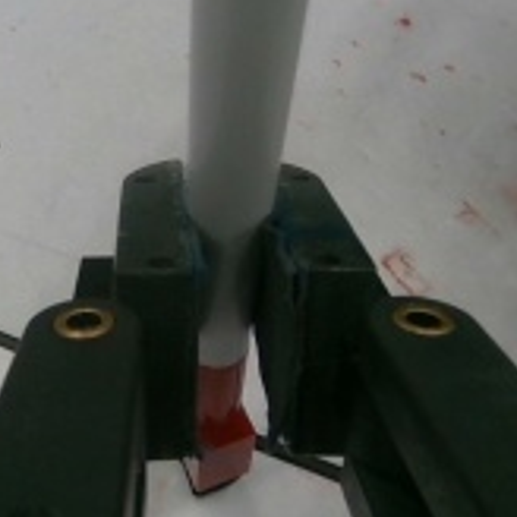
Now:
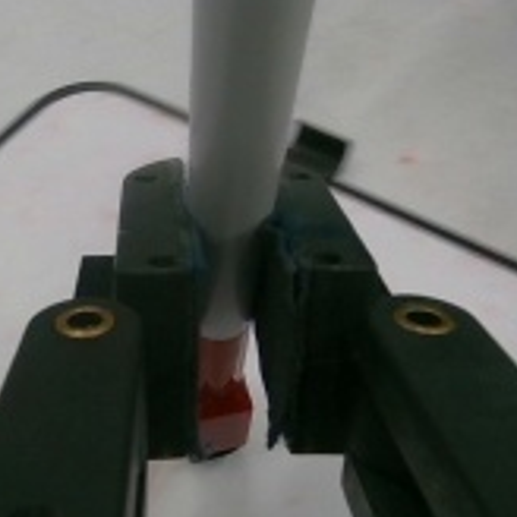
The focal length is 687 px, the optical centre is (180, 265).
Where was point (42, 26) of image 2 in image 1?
out of view
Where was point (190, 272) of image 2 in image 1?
on the gripper
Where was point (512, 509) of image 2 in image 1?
on the gripper
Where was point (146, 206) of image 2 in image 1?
on the gripper
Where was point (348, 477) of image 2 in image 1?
on the gripper
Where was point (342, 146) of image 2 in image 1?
hidden
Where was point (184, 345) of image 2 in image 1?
on the gripper
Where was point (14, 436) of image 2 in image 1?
on the gripper
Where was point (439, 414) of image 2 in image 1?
on the gripper
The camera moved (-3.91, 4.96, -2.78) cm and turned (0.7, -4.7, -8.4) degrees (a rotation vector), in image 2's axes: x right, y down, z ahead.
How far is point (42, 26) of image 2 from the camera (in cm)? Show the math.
Match in image 1: out of view, so can't triangulate
Estimated depth ≈ 22.1 cm
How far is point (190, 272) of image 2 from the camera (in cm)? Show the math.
Match in image 1: it moves with the camera, so can't triangulate
Estimated depth ≈ 8.2 cm
